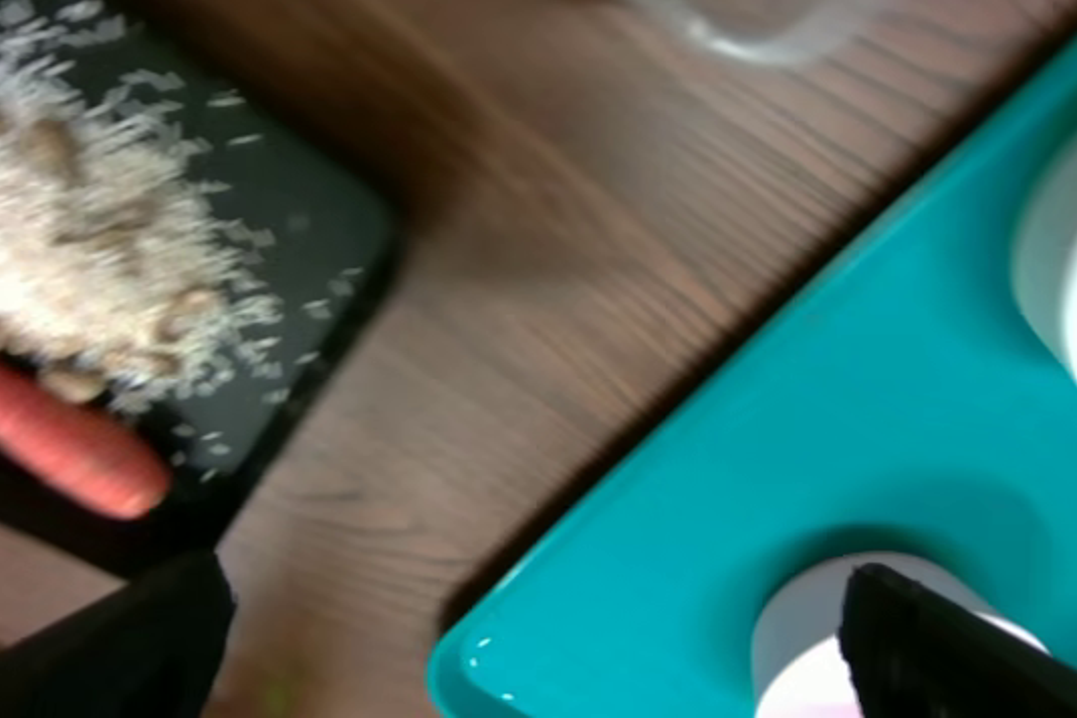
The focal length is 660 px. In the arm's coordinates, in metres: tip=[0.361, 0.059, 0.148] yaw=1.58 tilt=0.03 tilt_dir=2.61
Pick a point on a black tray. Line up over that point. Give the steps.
Black tray: pixel (297, 196)
Going straight down, the gripper lands at: (532, 267)
Error right in the picture ≈ -0.080 m
Error up in the picture ≈ 0.026 m
Picture right, in the arm's axes = (cos(yaw), sin(yaw)) = (cos(1.58), sin(1.58)) = (-0.009, 1.000)
Picture up, in the arm's axes = (-sin(yaw), cos(yaw)) = (-1.000, -0.009)
Move = error right × picture right + error up × picture up = -0.080 × (-0.009, 1.000) + 0.026 × (-1.000, -0.009) = (-0.025, -0.080) m
Target = tip + move = (0.361, 0.059) + (-0.025, -0.080) = (0.336, -0.021) m
Length of the move = √((-0.025)² + (-0.080)²) = 0.084 m
Already lined up (within 0.02 m)? 0.084 ≥ 0.02, so no
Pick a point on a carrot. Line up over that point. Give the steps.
Carrot: pixel (73, 446)
Going straight down, the gripper lands at: (532, 267)
Error right in the picture ≈ -0.169 m
Error up in the picture ≈ -0.062 m
Picture right, in the arm's axes = (cos(yaw), sin(yaw)) = (cos(1.58), sin(1.58)) = (-0.009, 1.000)
Picture up, in the arm's axes = (-sin(yaw), cos(yaw)) = (-1.000, -0.009)
Move = error right × picture right + error up × picture up = -0.169 × (-0.009, 1.000) + (-0.062) × (-1.000, -0.009) = (0.064, -0.168) m
Target = tip + move = (0.361, 0.059) + (0.064, -0.168) = (0.425, -0.109) m
Length of the move = √(0.064² + (-0.168)²) = 0.180 m
Already lined up (within 0.02 m)? 0.180 ≥ 0.02, so no
